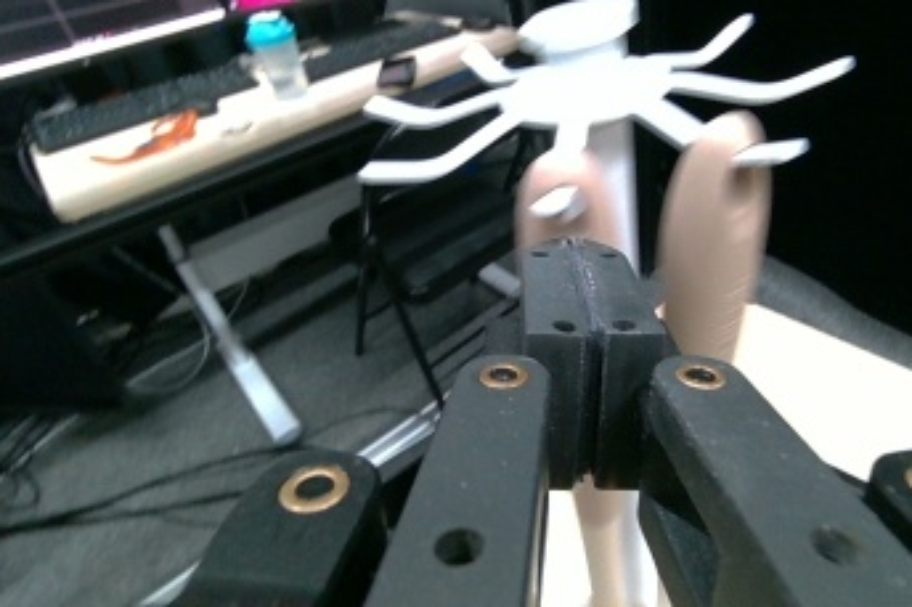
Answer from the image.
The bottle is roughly 3.4 inches across.
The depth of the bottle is 43.3 inches.
